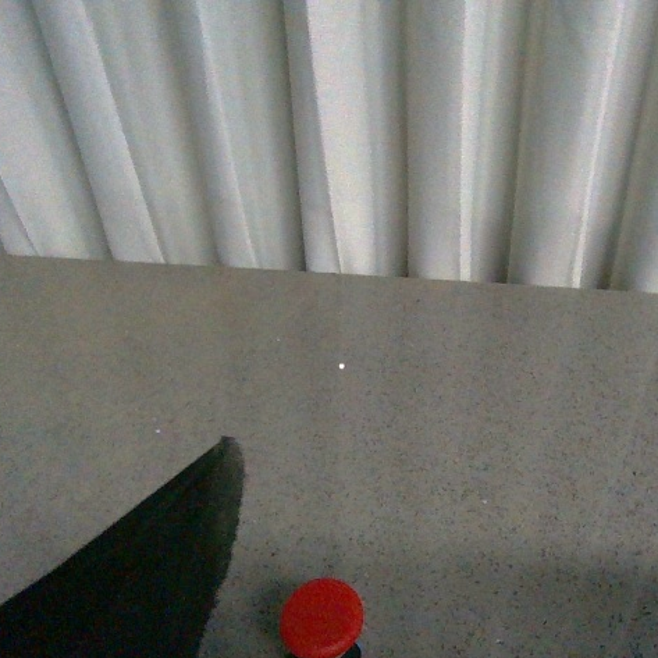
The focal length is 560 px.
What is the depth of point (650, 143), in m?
0.606
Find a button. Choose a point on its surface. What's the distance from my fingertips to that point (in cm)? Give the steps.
Where the fingertips would meet: pixel (450, 459), depth ≈ 10.2 cm
Button: pixel (322, 618), depth ≈ 25.0 cm
Ahead = object depth - fingertip depth = 25.0 - 10.2 = 14.8 cm
Right of the fingertips ≈ -4.5 cm
Down from the fingertips ≈ 10.4 cm
Total distance = √(ahead² + right² + down²) = √(14.8² + (-4.5)² + 10.4²) = 18.6 cm
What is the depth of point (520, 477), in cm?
42.8
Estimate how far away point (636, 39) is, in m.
0.559
